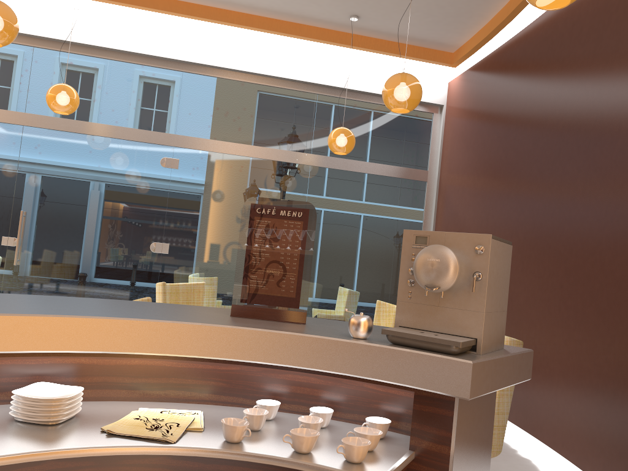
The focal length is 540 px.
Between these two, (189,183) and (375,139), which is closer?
(189,183)

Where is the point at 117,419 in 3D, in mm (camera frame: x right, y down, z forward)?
(-545, 511, 1508)

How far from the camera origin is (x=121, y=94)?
6.28 m

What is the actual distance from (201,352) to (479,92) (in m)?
5.41

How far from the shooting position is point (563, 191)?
4335 mm

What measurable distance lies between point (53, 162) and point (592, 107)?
5.41 m

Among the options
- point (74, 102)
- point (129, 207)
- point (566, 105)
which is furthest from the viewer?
point (129, 207)

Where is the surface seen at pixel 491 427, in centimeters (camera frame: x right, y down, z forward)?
(57, 62, 176)

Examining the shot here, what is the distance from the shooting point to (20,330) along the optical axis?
140 cm

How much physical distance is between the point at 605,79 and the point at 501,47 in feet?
6.70

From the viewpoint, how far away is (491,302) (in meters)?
1.58

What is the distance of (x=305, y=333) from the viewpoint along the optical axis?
1.60 metres

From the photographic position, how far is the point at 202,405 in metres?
1.74

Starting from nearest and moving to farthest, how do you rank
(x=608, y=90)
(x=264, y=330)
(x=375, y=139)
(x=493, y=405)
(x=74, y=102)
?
(x=264, y=330), (x=493, y=405), (x=608, y=90), (x=74, y=102), (x=375, y=139)

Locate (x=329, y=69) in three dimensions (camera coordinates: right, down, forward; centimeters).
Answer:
(19, -204, 670)

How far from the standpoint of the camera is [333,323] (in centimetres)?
195

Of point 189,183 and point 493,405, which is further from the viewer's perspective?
point 189,183

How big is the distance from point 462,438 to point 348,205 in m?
5.37

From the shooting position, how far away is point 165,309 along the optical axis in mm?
1843

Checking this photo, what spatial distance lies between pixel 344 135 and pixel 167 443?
15.2ft

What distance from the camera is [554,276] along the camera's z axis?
433cm

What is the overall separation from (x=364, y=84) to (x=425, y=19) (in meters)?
1.22

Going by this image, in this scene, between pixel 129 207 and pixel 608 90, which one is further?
pixel 129 207
